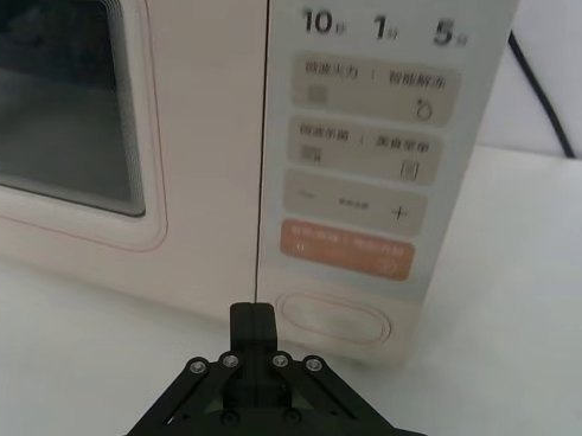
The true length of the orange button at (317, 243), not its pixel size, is 2.3 inches.
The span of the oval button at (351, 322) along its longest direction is 2.2 inches.
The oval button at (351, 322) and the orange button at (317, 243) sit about 2.0 inches from each other.
